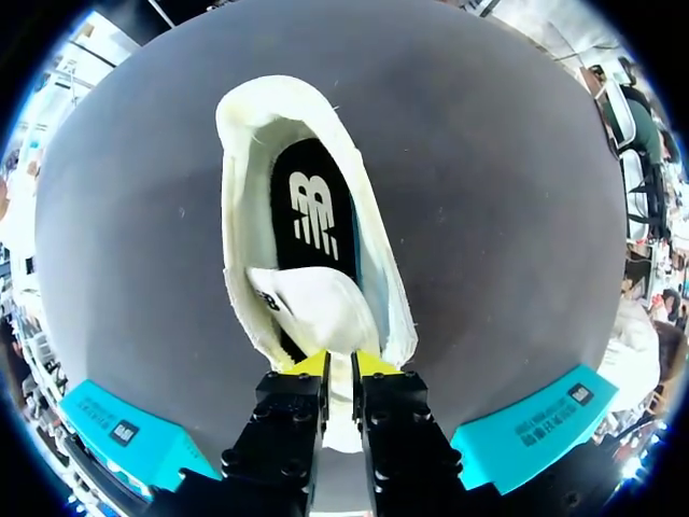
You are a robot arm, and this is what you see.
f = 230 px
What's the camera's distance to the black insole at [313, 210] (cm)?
14.4 cm

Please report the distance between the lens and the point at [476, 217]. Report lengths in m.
0.190 m

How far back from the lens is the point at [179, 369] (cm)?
20.2 cm

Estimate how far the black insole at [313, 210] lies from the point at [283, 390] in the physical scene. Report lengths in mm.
108 mm

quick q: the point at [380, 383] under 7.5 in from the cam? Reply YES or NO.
YES

